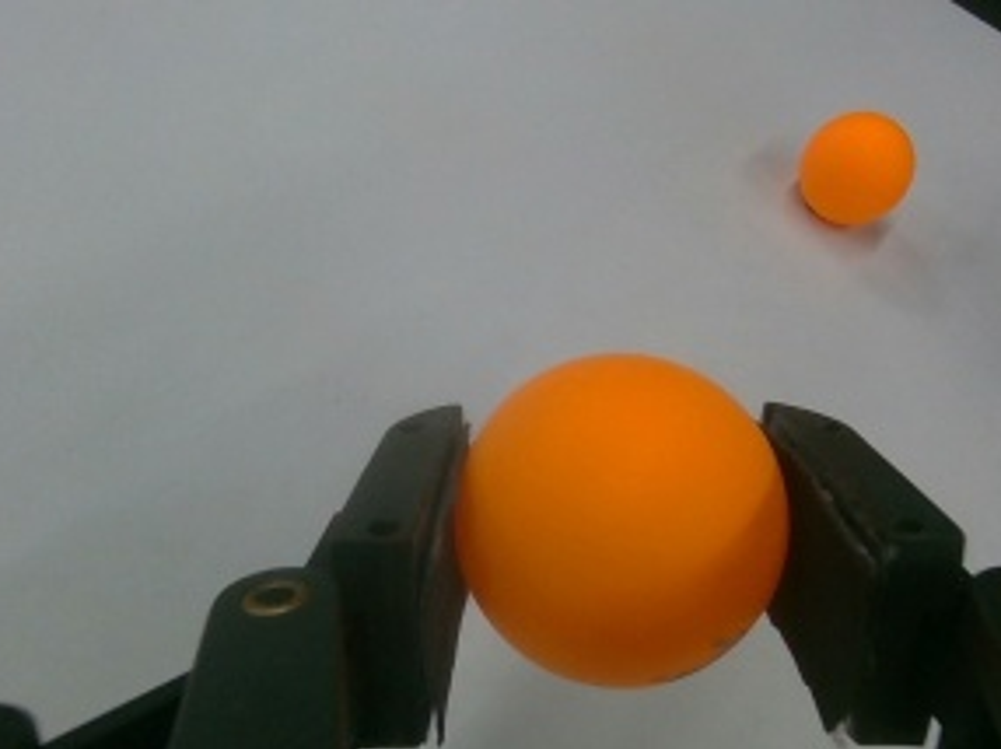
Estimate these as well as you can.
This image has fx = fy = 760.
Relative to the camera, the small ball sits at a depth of 26.4 cm.
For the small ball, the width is 4.0 cm.
